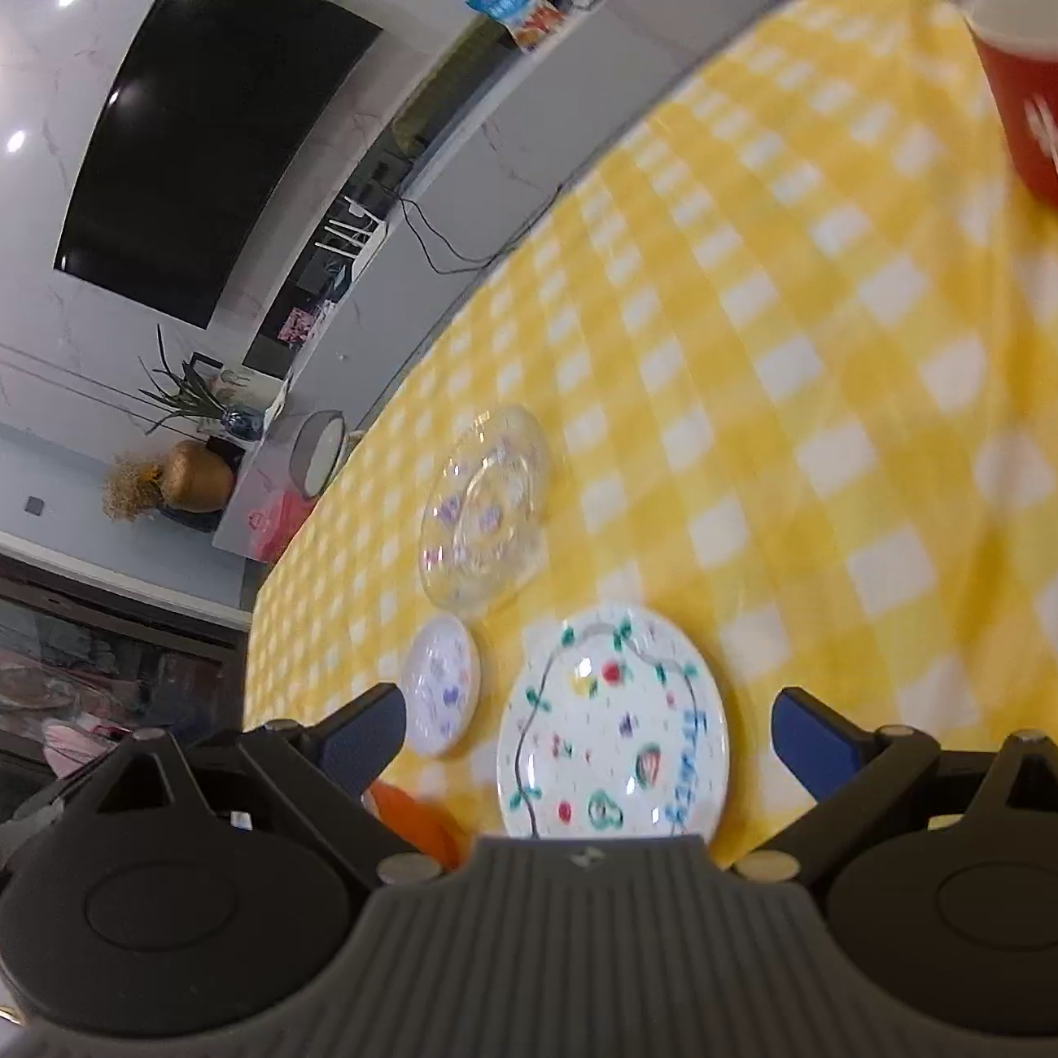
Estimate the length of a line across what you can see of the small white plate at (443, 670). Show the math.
Actual size ≈ 9.6 cm
Opposite edges: (440, 614), (440, 754)
Apparent size = 754 − 614 = 140 px
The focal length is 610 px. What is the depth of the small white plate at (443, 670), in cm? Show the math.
Depth = focal length × actual size ÷ apparent size = 610 × 9.6 ÷ 140 = 41.8 cm
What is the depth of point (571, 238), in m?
0.464
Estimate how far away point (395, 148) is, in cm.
152.5
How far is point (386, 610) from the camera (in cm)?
50.6
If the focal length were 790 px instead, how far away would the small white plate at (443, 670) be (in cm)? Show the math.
Depth = focal length × actual size ÷ apparent size = 790 × 9.6 ÷ 140 = 54.2 cm
